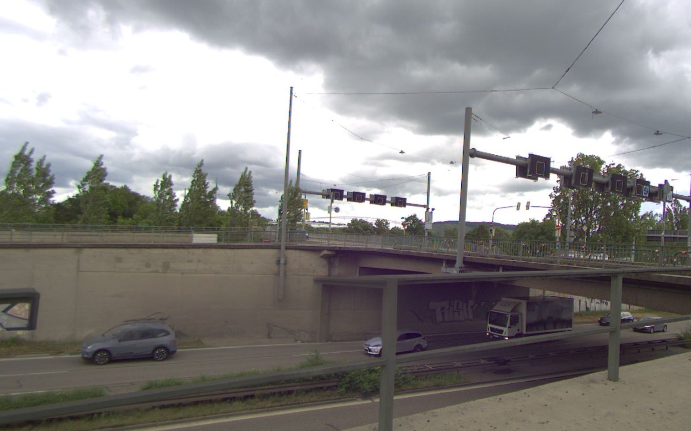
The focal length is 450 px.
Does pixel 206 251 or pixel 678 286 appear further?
pixel 206 251

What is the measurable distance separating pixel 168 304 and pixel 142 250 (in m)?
3.88

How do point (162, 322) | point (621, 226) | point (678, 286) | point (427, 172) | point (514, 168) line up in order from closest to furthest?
point (678, 286)
point (514, 168)
point (162, 322)
point (427, 172)
point (621, 226)

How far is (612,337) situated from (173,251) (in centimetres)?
3584

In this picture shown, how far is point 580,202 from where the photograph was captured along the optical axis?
75992 mm

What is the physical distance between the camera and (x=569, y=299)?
36.9 meters

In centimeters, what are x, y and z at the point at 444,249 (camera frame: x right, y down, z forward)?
(644, 213, 2869)

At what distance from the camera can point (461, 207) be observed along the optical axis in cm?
2386

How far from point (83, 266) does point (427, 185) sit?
44.3 metres

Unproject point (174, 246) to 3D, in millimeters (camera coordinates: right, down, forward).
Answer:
(-11703, 2095, 31793)

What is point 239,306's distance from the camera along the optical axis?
110 feet

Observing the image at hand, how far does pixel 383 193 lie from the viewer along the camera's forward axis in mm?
58957

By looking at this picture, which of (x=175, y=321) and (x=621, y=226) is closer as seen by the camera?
(x=175, y=321)

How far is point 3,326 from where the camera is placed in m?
27.7

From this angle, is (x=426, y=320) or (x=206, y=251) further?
(x=426, y=320)

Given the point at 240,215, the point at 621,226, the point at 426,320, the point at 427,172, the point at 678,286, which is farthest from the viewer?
the point at 621,226

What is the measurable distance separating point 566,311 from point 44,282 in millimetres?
37968

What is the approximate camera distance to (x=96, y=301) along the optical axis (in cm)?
2971

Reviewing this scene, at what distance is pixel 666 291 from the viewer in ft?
52.1

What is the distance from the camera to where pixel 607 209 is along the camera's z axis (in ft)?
251

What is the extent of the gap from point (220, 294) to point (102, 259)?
7.74 m

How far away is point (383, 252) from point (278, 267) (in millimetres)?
8130

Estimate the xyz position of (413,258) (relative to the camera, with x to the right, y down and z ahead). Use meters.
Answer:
(4.70, 2.84, 30.40)
